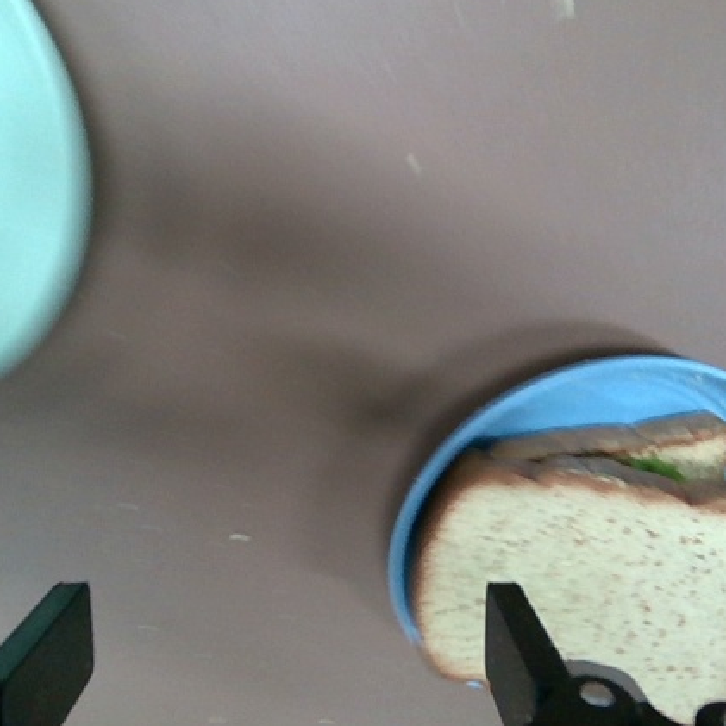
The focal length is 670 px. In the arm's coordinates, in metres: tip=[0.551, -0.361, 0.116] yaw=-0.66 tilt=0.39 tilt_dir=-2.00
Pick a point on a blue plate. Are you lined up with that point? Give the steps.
Blue plate: at (625, 388)
Spot straight below the gripper: (278, 367)
Error right in the image: about 0.145 m
Error up in the image: about -0.016 m
Image right, in the arm's axes = (cos(yaw), sin(yaw)) = (cos(-0.66), sin(-0.66)) = (0.790, -0.613)
Image up, in the arm's axes = (-sin(yaw), cos(yaw)) = (0.613, 0.790)
Move = error right * image right + error up * image up = 0.145 * (0.790, -0.613) + (-0.016) * (0.613, 0.790) = (0.105, -0.102) m
New position = tip + move = (0.551, -0.361) + (0.105, -0.102) = (0.656, -0.463) m
Length of the move = sqrt(0.105^2 + (-0.102)^2) = 0.146 m
Lined up (within 0.02 m)? 0.146 >= 0.02, so no
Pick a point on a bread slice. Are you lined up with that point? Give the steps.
Bread slice: at (647, 573)
Spot straight below the gripper: (278, 367)
Error right in the image: about 0.147 m
Error up in the image: about -0.081 m
Image right, in the arm's axes = (cos(yaw), sin(yaw)) = (cos(-0.66), sin(-0.66)) = (0.790, -0.613)
Image up, in the arm's axes = (-sin(yaw), cos(yaw)) = (0.613, 0.790)
Move = error right * image right + error up * image up = 0.147 * (0.790, -0.613) + (-0.081) * (0.613, 0.790) = (0.066, -0.154) m
New position = tip + move = (0.551, -0.361) + (0.066, -0.154) = (0.617, -0.515) m
Length of the move = sqrt(0.066^2 + (-0.154)^2) = 0.168 m
Lined up (within 0.02 m)? 0.168 >= 0.02, so no
